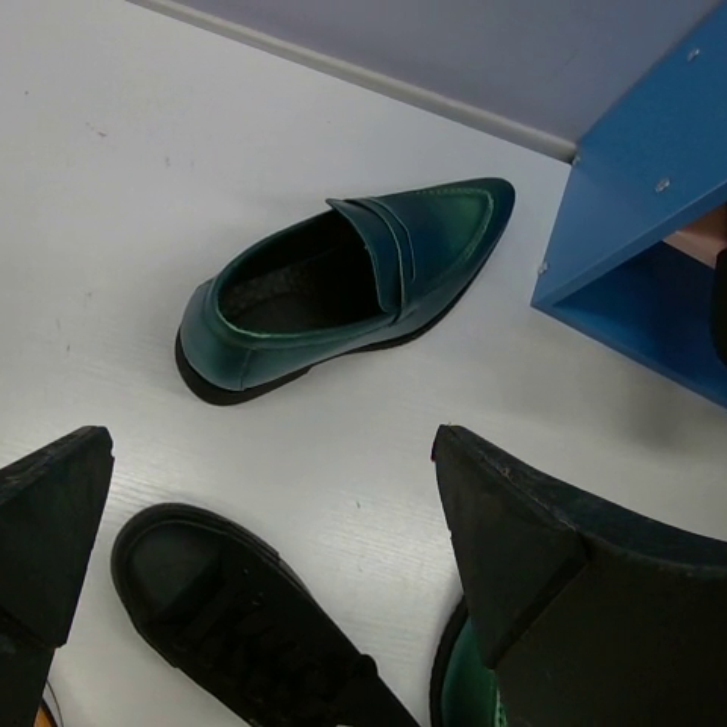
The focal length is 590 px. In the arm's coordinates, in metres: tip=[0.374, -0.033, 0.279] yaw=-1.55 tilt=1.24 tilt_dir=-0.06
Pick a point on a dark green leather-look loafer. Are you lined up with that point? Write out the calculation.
Dark green leather-look loafer: at (362, 276)
Going straight down, the gripper lands at: (201, 521)
Gap right in the image ≈ 0.097 m
Gap up in the image ≈ 0.158 m
Image right, in the arm's axes = (cos(yaw), sin(yaw)) = (cos(-1.55), sin(-1.55)) = (0.021, -1.000)
Image up, in the arm's axes = (-sin(yaw), cos(yaw)) = (1.000, 0.021)
Move = gap right × image right + gap up × image up = 0.097 × (0.021, -1.000) + 0.158 × (1.000, 0.021) = (0.160, -0.094) m
New position = tip + move = (0.374, -0.033) + (0.160, -0.094) = (0.534, -0.127) m
Length of the move = √(0.160² + (-0.094)²) = 0.186 m
Lined up (within 0.02 m)? 0.186 ≥ 0.02, so no
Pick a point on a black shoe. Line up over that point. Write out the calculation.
Black shoe: at (208, 591)
Going straight down, the gripper lands at: (201, 521)
Gap right in the image ≈ 0.004 m
Gap up in the image ≈ -0.040 m
Image right, in the arm's axes = (cos(yaw), sin(yaw)) = (cos(-1.55), sin(-1.55)) = (0.021, -1.000)
Image up, in the arm's axes = (-sin(yaw), cos(yaw)) = (1.000, 0.021)
Move = gap right × image right + gap up × image up = 0.004 × (0.021, -1.000) + (-0.040) × (1.000, 0.021) = (-0.040, -0.005) m
New position = tip + move = (0.374, -0.033) + (-0.040, -0.005) = (0.334, -0.038) m
Length of the move = √((-0.040)² + (-0.005)²) = 0.040 m
Lined up before the move (within 0.02 m)? 0.040 ≥ 0.02, so no
